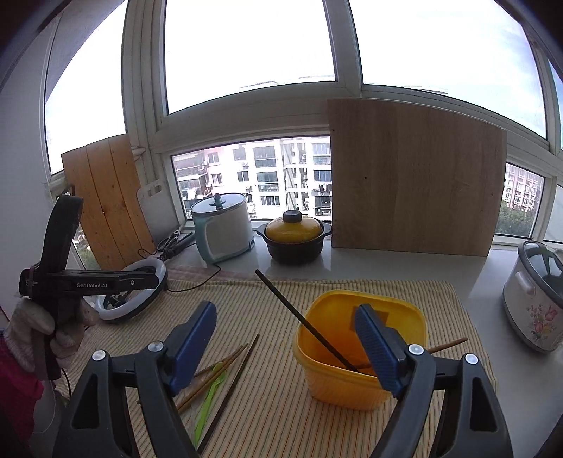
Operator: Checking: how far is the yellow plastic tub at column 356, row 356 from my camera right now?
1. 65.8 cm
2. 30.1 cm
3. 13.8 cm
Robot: 2
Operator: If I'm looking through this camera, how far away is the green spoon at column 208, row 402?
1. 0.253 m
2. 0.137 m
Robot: 1
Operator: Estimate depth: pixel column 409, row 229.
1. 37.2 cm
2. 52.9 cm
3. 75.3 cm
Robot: 2
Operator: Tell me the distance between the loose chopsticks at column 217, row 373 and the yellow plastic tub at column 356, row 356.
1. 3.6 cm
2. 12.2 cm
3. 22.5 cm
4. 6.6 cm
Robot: 3
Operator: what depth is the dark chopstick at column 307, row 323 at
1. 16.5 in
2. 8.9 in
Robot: 2
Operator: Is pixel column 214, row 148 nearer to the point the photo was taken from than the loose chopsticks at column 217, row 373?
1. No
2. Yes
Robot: 1
